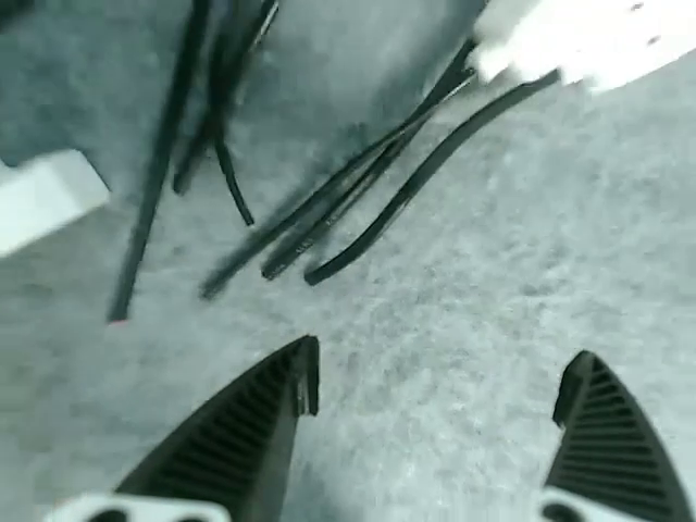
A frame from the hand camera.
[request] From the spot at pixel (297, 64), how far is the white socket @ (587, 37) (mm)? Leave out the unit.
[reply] 98
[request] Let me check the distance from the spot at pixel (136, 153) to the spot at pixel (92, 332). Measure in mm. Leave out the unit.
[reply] 74
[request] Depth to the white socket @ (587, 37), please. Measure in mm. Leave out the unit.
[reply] 161
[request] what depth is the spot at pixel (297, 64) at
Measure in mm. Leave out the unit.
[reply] 177
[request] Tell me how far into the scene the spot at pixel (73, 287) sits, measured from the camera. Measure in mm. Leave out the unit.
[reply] 194
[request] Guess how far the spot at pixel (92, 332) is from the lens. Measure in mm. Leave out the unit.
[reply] 197
